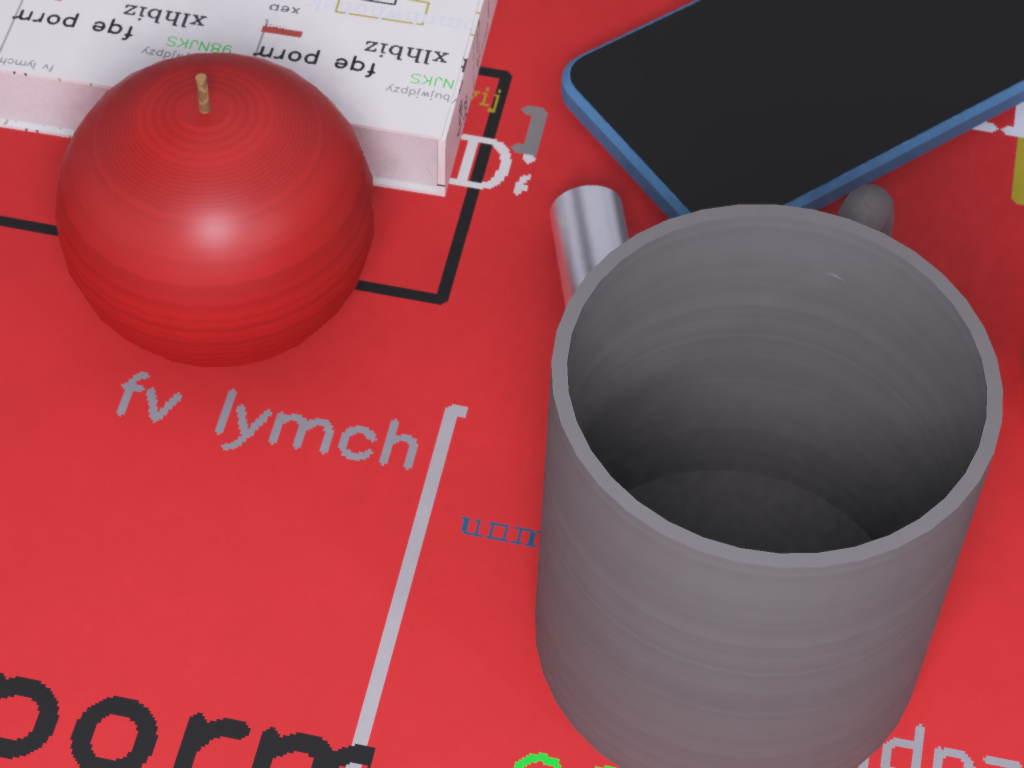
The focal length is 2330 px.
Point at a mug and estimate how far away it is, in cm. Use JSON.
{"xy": [759, 445], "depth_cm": 53.4}
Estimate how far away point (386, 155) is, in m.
0.591
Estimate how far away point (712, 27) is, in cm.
62.3
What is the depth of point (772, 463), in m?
0.538
